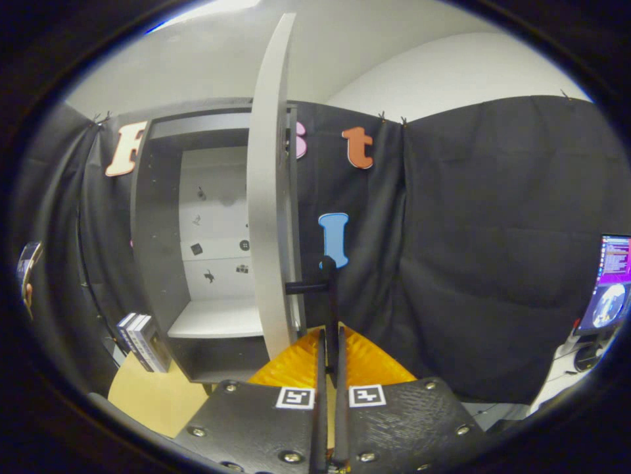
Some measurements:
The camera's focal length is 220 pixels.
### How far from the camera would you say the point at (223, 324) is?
The point at (223, 324) sits about 499 millimeters away.

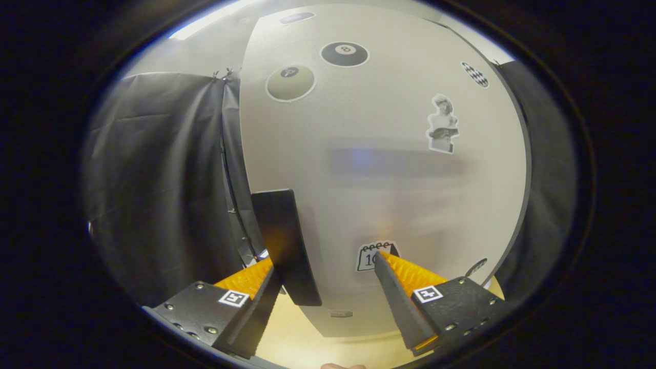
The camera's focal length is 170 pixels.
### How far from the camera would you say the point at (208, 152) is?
The point at (208, 152) sits about 681 millimeters away.

